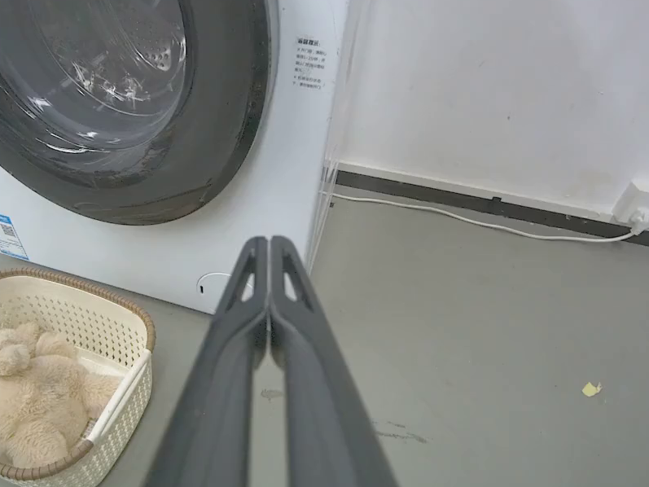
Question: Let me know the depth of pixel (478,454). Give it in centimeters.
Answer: 62.1 cm.

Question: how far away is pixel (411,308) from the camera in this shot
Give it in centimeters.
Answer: 81.0 cm.

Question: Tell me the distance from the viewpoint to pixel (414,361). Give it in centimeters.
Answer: 72.3 cm.

